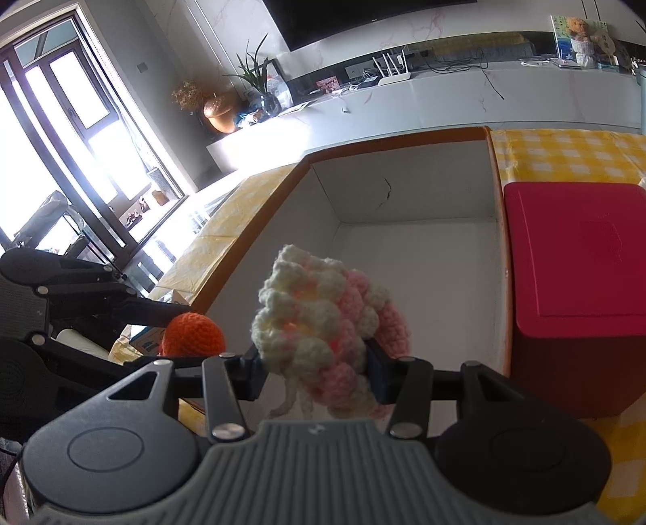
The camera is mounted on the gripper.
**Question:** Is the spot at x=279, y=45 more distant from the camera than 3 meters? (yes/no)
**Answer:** No

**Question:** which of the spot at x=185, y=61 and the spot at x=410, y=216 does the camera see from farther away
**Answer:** The spot at x=185, y=61

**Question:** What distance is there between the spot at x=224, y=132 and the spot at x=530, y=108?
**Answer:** 2.10 meters

